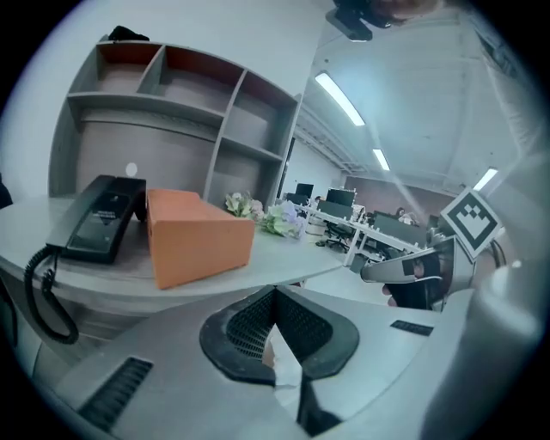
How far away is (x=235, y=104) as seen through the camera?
432mm

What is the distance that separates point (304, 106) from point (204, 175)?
110.75 inches

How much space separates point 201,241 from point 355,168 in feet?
18.655

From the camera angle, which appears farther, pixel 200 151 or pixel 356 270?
pixel 356 270

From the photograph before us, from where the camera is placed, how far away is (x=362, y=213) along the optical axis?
281.8 centimetres

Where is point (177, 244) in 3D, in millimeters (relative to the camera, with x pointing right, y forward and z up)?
(-103, 116, -27)

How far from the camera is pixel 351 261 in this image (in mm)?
2205

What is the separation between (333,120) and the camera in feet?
7.717

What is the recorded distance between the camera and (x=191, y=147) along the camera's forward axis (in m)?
0.409

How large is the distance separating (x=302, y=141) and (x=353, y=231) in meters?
3.019

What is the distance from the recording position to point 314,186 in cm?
437.2

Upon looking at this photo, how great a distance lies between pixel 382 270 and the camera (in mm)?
134

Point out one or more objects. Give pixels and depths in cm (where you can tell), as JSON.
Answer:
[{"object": "orange box", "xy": [196, 236], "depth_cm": 13.2}, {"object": "black telephone", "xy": [104, 219]}, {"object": "grey desk", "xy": [284, 259], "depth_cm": 27.9}]

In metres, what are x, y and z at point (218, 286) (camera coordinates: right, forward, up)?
(-0.074, 0.151, -0.090)

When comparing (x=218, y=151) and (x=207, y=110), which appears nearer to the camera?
(x=207, y=110)

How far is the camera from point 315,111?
87.29 inches

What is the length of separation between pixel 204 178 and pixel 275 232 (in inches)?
14.26

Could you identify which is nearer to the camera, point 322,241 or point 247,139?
point 247,139
